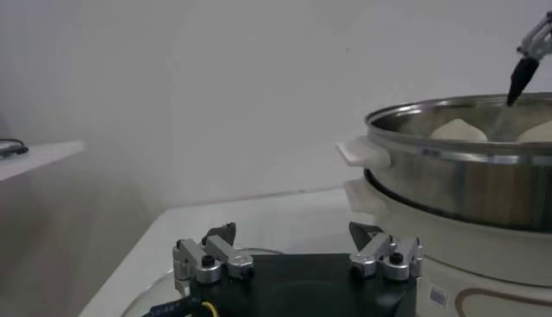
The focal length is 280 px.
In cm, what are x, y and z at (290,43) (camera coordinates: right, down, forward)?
(2.5, -25.2, 60.6)

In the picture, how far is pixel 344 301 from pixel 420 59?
643 millimetres

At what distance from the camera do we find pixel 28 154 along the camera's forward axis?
1.534 ft

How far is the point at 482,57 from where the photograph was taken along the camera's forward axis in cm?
63.0

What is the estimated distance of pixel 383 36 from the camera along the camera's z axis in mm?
610

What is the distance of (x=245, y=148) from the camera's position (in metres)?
0.673

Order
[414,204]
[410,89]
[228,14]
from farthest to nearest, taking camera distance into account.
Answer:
[410,89], [228,14], [414,204]

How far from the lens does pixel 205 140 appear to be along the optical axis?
0.662 meters

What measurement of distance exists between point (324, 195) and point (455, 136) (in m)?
0.346

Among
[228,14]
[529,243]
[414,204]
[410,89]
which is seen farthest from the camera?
[410,89]

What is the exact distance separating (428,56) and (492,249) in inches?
20.42

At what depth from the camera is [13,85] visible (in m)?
0.602

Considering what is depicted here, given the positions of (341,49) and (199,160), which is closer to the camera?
(341,49)

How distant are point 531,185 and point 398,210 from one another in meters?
0.112

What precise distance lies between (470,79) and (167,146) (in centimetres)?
71.7

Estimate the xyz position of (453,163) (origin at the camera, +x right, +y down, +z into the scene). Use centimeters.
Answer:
(14.7, 0.2, 23.7)

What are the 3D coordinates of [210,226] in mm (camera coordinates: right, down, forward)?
(-144, 139, 599)

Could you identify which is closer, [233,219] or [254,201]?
[233,219]

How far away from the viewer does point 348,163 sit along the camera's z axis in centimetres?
31.1

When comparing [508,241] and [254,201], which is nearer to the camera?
[508,241]

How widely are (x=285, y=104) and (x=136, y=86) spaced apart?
328 millimetres

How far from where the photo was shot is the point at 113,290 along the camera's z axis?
1.443 ft

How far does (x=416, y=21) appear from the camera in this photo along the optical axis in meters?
0.603
